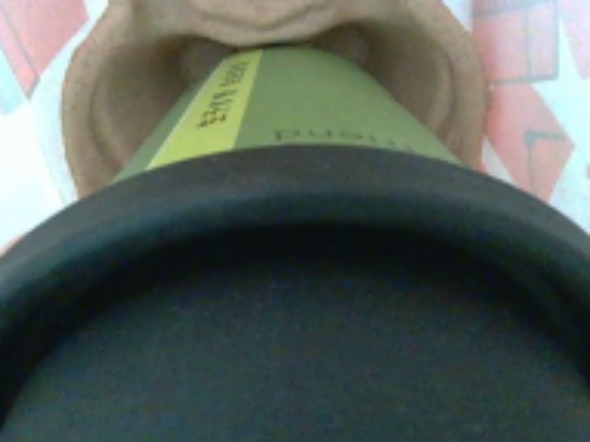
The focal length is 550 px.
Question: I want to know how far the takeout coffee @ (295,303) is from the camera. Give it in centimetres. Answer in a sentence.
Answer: The takeout coffee @ (295,303) has a depth from the camera of 5.2cm.

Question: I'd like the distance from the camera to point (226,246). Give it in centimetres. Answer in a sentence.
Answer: In camera coordinates, point (226,246) has a depth of 5.7cm.

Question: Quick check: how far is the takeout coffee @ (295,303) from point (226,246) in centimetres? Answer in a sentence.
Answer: The segment joining the takeout coffee @ (295,303) and point (226,246) has a length of 1.0cm.

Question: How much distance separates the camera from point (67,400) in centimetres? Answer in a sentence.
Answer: The distance from the camera to point (67,400) is 5.4cm.

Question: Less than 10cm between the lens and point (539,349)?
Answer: Yes

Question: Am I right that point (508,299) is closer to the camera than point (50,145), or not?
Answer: Yes

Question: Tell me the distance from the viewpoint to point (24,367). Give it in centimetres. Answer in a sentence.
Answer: Relative to the camera, point (24,367) sits at a depth of 6.4cm.

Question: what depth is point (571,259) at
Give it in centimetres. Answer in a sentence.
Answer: Point (571,259) is at a depth of 5.7cm.

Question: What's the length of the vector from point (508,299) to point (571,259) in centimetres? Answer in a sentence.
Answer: The segment joining point (508,299) and point (571,259) has a length of 0.8cm.

